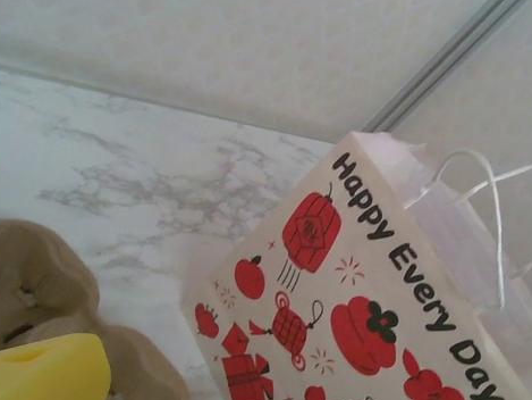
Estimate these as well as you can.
Estimate the left/right move needed to align the gripper with the brown pulp cup carrier.
1) 9.4 in to the left
2) 9.4 in to the right
Answer:
1)
would 3 in of forward travel leave the gripper short of the bag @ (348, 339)
1) No
2) Yes
Answer:
2)
left or right of the jaws: the bag
1) left
2) right
Answer:
2)
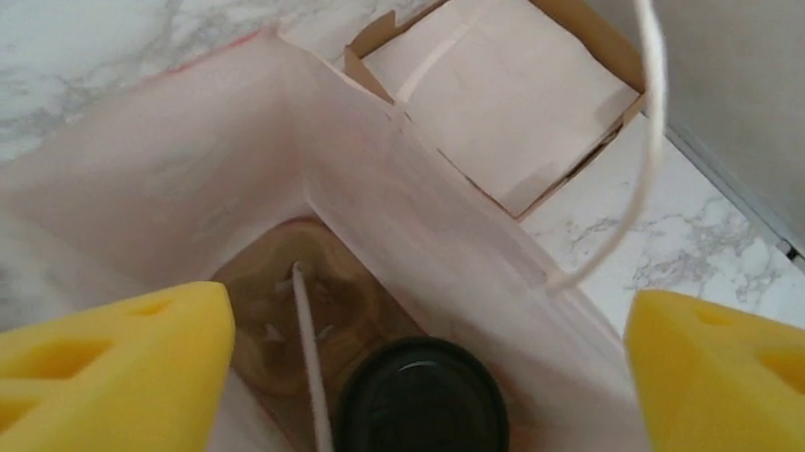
Estimate the left/right move needed to align the gripper with the bag handle @ (654, 103).
1) 1.7 in to the right
2) 1.7 in to the left
Answer:
1)
would 0.59 in of forward travel leave the gripper short of the bag handle @ (654, 103)
1) Yes
2) No
Answer:
1)
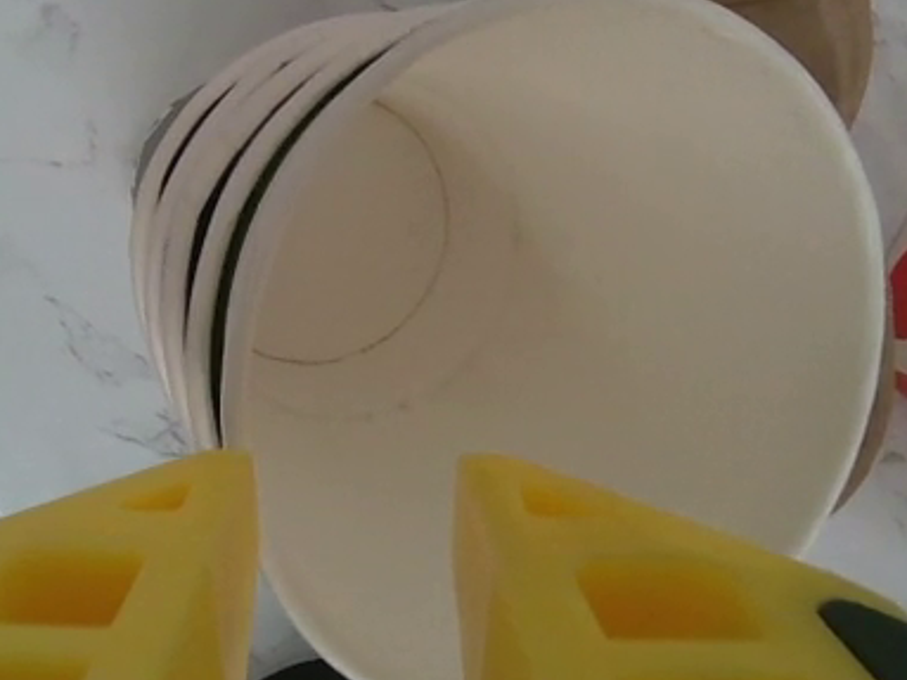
Estimate the left/right move needed to align the gripper with the paper cup @ (571, 238).
1) 1.6 in to the left
2) 1.6 in to the right
Answer:
2)
would 2 in of forward travel leave the gripper short of the paper cup @ (571, 238)
1) Yes
2) No
Answer:
1)
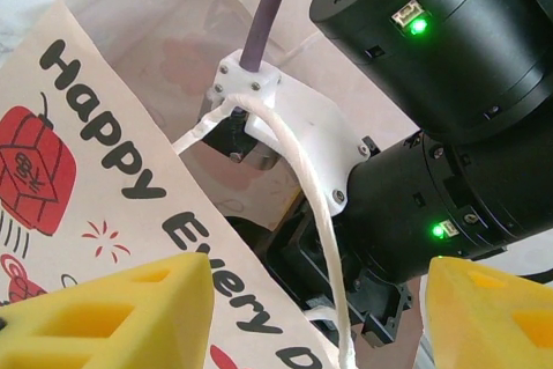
Estimate the left/right move needed to align the gripper with the bag @ (81, 196).
1) 3.9 in to the right
2) 3.9 in to the left
Answer:
2)
